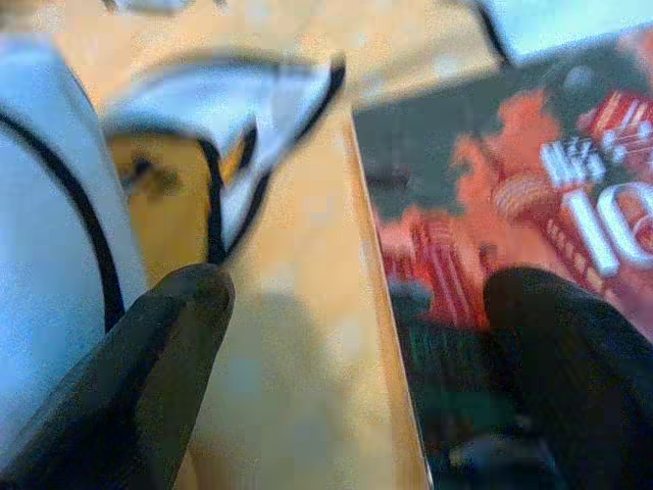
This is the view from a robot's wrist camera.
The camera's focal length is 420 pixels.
**Question:** Is the surface at <241, 457> nearer than 9 inches to the camera or not? Write 1 for yes and 0 for no.
**Answer:** 1

**Question:** quick check: the surface at <247, 401> or the surface at <261, 88> closer to cam?
**Answer:** surface at <247, 401>

**Question:** ok so the surface at <555, 203> and the surface at <145, 136>, which one is further away from the camera in this shot
**Answer:** surface at <145, 136>

**Question:** What's the spatial distance between the surface at <398, 245> and the surface at <458, 93>, in inches? Just the number.
**Answer:** 2.7

**Question:** From where this photo was taken, how far away is the surface at <398, 245>, in inches? Just the number.
**Answer:** 5.0

**Question:** How far away from the viewer does the surface at <458, 93> sit, in inches? Just the number.
**Answer:** 6.1

**Question:** Estimate the distance that separates the surface at <261, 88> and the surface at <247, 401>. In inches, please. Just the number.
**Answer:** 5.0

